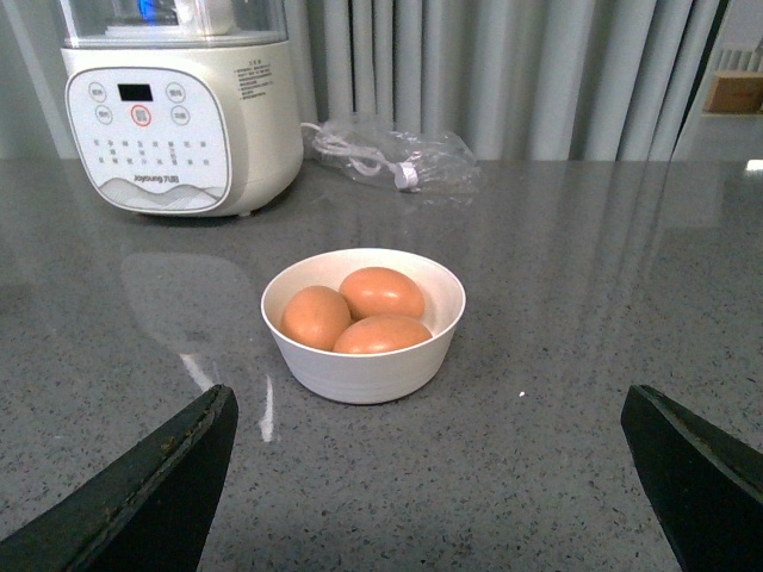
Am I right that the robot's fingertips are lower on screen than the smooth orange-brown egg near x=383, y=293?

Yes.

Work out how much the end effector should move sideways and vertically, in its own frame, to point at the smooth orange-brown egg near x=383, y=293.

Move 0.8 centimeters to the left and 8.0 centimeters down.

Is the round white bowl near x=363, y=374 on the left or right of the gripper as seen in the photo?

Going by the photo, left.

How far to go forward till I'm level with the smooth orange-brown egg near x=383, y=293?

The smooth orange-brown egg near x=383, y=293: 18.0 centimeters.

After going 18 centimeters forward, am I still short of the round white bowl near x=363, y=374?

No.

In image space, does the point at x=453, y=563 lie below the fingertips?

Yes.

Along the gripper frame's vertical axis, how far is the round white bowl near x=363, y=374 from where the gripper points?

The TCP, moving up or down in the gripper's own frame to center on the round white bowl near x=363, y=374, needs to go 8.6 centimeters down.

